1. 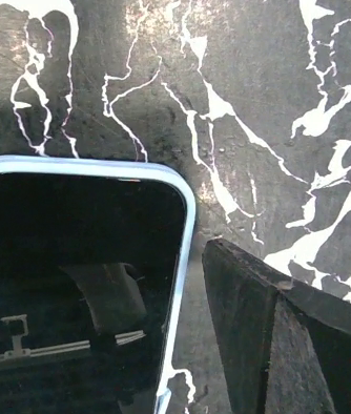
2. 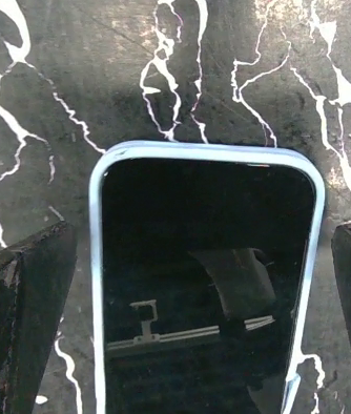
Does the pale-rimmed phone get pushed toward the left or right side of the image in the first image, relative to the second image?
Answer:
left
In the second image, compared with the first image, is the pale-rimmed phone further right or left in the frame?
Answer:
right
